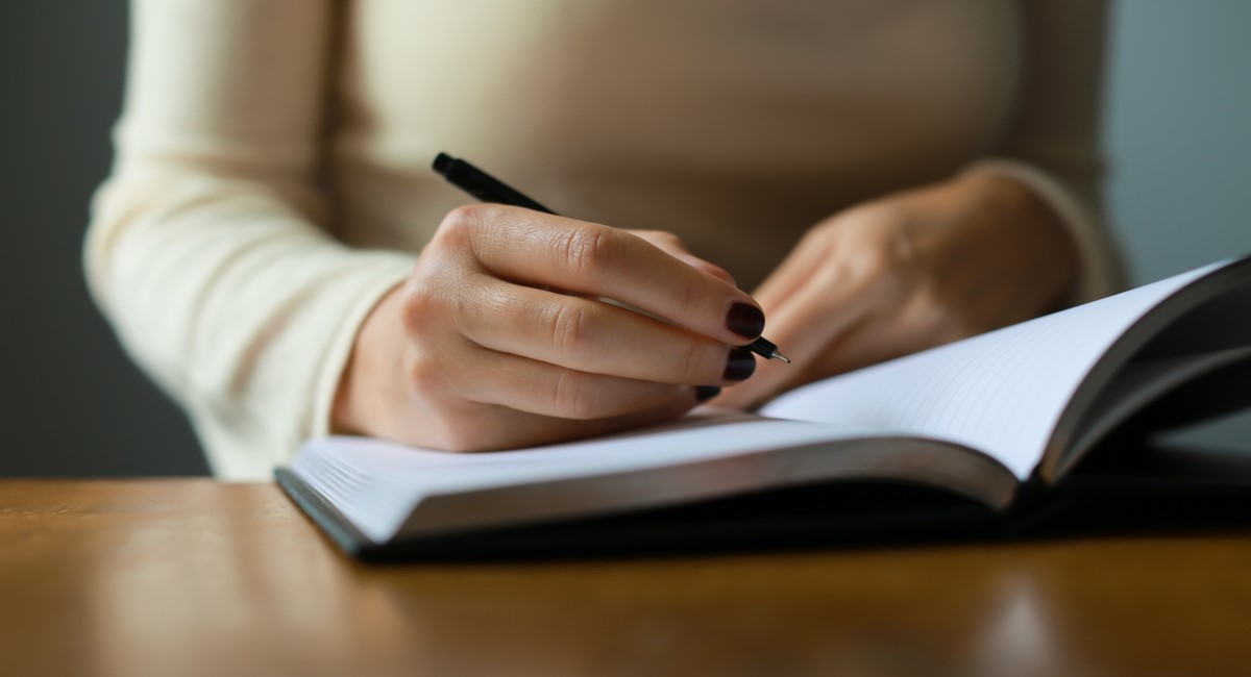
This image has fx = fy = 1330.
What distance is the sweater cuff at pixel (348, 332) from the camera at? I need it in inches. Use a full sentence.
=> The z-distance from the camera to the sweater cuff at pixel (348, 332) is 17.5 in.
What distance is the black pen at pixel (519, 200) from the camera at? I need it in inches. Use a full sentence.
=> The z-distance from the camera to the black pen at pixel (519, 200) is 15.1 in.
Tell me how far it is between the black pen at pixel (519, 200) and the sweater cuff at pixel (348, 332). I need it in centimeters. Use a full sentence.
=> In the real scene, the black pen at pixel (519, 200) and the sweater cuff at pixel (348, 332) are separated by 9.5 cm, point to point.
